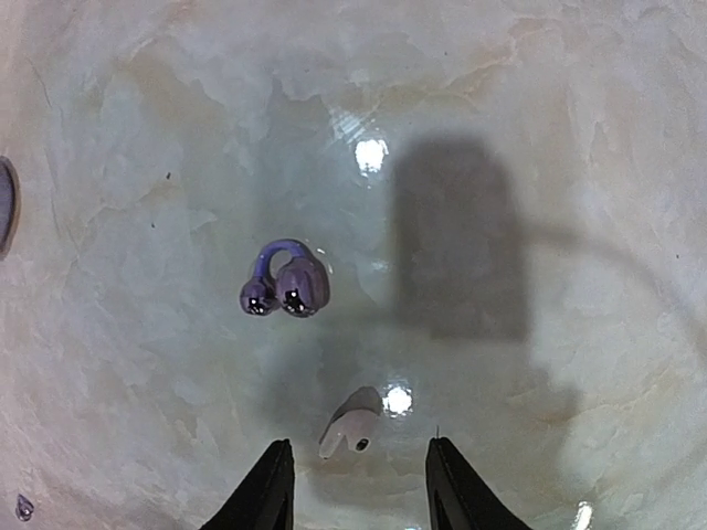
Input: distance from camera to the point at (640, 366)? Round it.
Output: 12 cm or so.
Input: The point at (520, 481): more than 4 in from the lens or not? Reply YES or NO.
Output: YES.
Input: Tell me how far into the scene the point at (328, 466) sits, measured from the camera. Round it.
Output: 15 cm or so.
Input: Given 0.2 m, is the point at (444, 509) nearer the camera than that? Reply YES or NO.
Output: YES.
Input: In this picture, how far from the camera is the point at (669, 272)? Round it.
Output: It's about 11 cm away.
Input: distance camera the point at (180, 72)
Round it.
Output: I'd estimate 12 cm.
